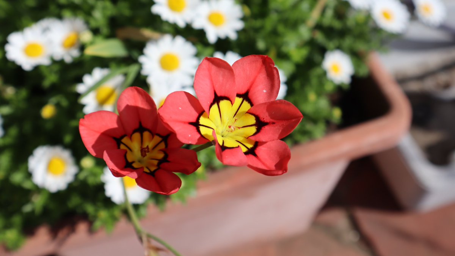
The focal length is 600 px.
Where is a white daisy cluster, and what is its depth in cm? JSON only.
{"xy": [46, 42], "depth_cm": 34.6}
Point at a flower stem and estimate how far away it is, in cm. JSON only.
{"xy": [139, 228], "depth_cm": 24.2}
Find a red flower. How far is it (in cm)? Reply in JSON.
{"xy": [236, 113], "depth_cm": 22.7}
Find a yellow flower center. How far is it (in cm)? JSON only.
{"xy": [229, 124], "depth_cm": 22.8}
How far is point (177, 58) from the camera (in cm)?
32.3
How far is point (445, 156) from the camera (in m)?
0.490
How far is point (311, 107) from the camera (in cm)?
37.4
